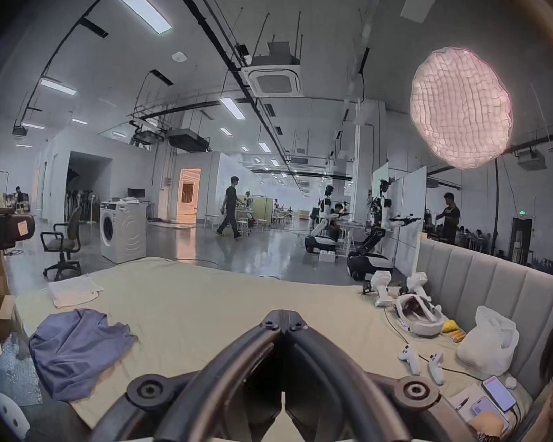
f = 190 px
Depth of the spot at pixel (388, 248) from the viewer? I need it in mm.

3637 millimeters

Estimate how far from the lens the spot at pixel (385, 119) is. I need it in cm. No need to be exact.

551 centimeters

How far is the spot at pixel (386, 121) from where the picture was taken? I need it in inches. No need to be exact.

240 inches

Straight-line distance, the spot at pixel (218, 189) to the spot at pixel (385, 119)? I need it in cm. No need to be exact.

687 centimeters

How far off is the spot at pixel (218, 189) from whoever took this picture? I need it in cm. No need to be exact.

748 centimeters

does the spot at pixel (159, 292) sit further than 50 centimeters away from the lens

yes

